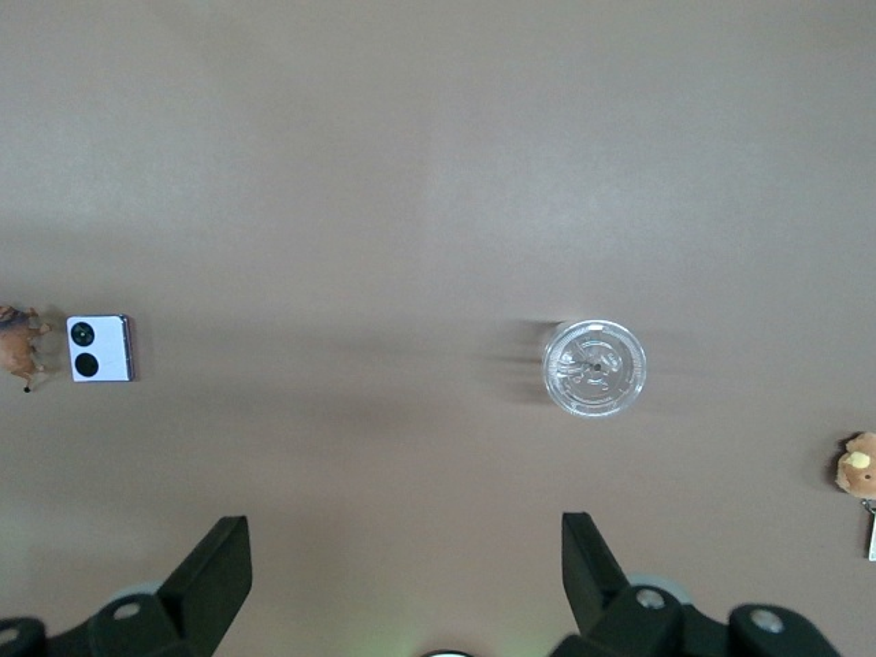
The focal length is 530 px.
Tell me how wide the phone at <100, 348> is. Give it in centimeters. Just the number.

8.1

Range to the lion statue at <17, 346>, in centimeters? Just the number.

66.8

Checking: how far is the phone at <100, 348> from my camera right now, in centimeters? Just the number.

67.0

